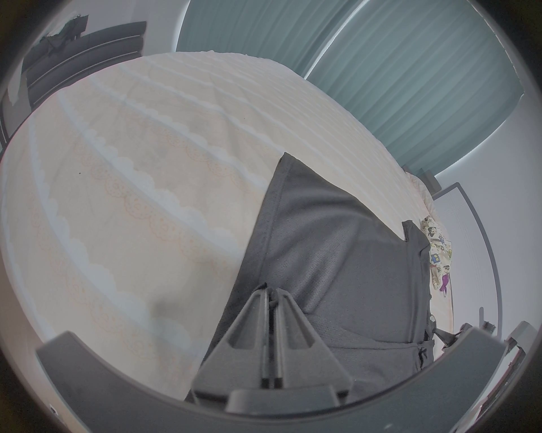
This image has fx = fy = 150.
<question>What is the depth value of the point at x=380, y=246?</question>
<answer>Looks like 20.4 cm.</answer>
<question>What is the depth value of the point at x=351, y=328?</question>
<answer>Looks like 10.8 cm.</answer>
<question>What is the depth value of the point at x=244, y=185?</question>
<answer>Looks like 14.6 cm.</answer>
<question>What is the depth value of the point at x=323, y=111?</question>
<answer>Looks like 45.2 cm.</answer>
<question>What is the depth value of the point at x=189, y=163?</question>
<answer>Looks like 12.8 cm.</answer>
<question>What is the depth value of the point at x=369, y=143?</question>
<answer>Looks like 62.0 cm.</answer>
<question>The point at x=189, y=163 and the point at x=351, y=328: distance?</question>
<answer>Best guess: 22.4 cm.</answer>
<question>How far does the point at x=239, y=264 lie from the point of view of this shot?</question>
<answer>Somewhere near 11.1 cm.</answer>
